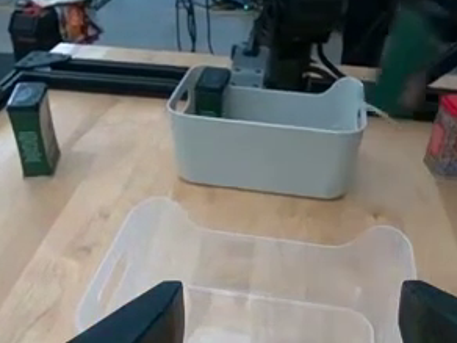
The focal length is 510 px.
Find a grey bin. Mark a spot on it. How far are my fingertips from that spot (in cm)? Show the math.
Where the fingertips would meet: at (289, 311), depth ~ 11.0 cm
Grey bin: at (280, 144), depth ~ 48.3 cm
Ahead = object depth - fingertip depth = 48.3 - 11.0 = 37.3 cm
Right of the fingertips ~ 2.7 cm
Down from the fingertips ~ -9.3 cm
Distance = sqrt(ahead**2 + right**2 + down**2) = sqrt(37.3**2 + 2.7**2 + (-9.3)**2) = 38.5 cm
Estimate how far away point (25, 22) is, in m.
2.382
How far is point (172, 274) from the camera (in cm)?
42.6
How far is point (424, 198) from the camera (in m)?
0.532
